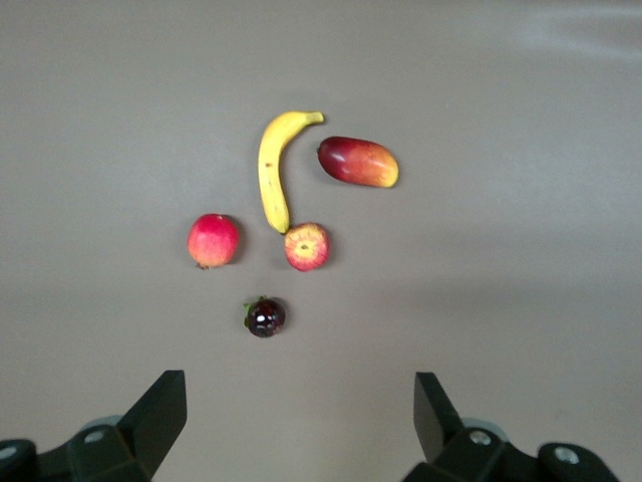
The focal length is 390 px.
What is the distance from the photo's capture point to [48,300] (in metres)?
0.658

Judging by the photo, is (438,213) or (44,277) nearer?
(438,213)

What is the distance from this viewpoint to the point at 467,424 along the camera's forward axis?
64.1 centimetres

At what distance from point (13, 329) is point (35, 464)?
738 millimetres

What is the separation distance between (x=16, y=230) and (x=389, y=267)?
0.625m

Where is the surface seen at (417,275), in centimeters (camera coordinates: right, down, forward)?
(15.0, 4.8, 62.1)

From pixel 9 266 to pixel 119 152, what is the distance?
0.279 metres

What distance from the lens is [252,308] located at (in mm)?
603

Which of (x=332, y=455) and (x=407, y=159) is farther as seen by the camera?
(x=332, y=455)

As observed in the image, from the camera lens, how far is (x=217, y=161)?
0.618 m

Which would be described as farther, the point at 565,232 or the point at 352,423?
the point at 352,423

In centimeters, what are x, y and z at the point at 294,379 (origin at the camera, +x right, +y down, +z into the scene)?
(-5.0, 22.4, 65.1)

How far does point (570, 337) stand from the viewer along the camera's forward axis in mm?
619

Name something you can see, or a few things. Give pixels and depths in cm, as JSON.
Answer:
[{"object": "fruits", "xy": [266, 318], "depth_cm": 59.2}]

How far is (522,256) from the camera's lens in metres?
0.609

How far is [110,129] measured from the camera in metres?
0.621

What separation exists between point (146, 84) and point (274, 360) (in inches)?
19.28

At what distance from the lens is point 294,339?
0.644 metres
